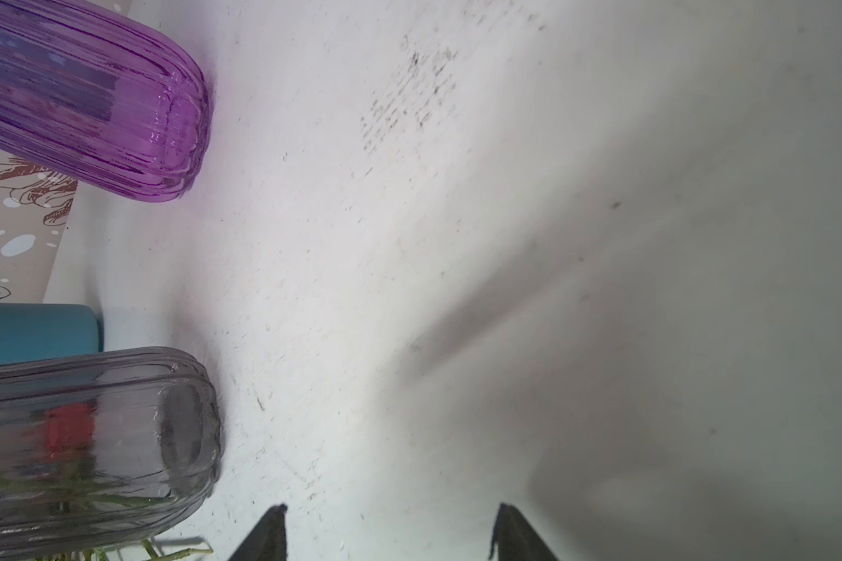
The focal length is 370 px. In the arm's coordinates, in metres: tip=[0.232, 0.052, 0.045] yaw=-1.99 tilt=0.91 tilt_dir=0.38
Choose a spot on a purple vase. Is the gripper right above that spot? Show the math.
Purple vase: at (30, 69)
Where the gripper would land: (457, 491)
Offset right in the picture ~ -0.205 m
Offset up in the picture ~ 0.188 m
Picture right, in the arm's axes = (cos(yaw), sin(yaw)) = (cos(-1.99), sin(-1.99)) = (-0.407, -0.913)
Picture up, in the arm's axes = (-sin(yaw), cos(yaw)) = (0.913, -0.407)
Move = offset right * picture right + offset up * picture up = -0.205 * (-0.407, -0.913) + 0.188 * (0.913, -0.407) = (0.255, 0.111) m
Target = tip + move = (0.232, 0.052) + (0.255, 0.111) = (0.487, 0.163) m
Length of the move = sqrt(0.255**2 + 0.111**2) = 0.278 m
Lined up (within 0.02 m)? 0.278 >= 0.02, so no
